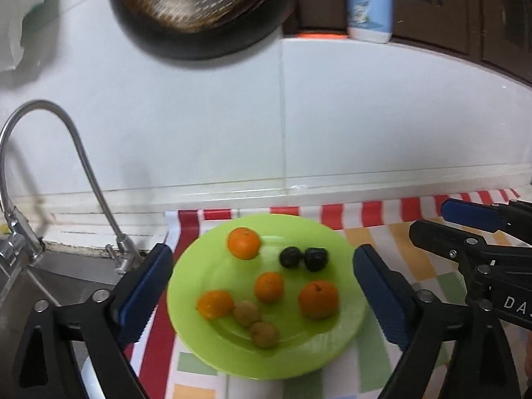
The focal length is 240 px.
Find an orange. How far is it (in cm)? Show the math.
Position in the image: (243, 242)
Endpoints: (227, 237), (259, 249)
Apparent size = sqrt((259 - 227)^2 + (249 - 237)^2) = 34 px
True size: about 4.1 cm
Distance = focal length * true size / apparent size = 240 * 4.1 / 34 = 28.9 cm
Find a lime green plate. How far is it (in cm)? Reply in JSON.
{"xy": [289, 357], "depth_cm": 17.0}
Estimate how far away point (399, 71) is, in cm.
25.3
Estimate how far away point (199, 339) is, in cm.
18.5
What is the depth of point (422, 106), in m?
0.277
